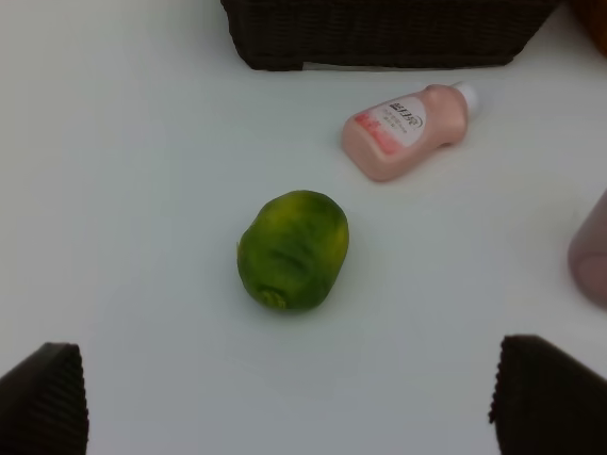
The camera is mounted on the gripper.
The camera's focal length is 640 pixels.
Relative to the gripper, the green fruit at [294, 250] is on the right.
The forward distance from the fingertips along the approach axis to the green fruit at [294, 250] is 21.6cm.
